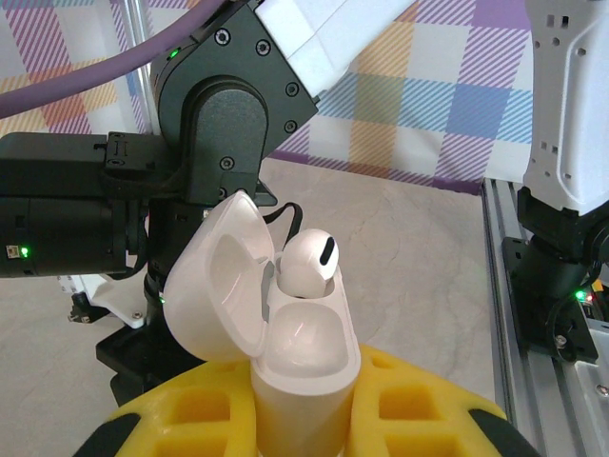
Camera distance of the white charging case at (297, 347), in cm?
around 7.2 cm
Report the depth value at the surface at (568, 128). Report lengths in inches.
around 11.5 in
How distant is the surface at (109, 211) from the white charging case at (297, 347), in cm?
around 14.2 cm
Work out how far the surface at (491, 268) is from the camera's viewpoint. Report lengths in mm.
around 486 mm
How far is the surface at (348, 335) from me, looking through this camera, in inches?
around 3.0 in
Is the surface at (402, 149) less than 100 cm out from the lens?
yes
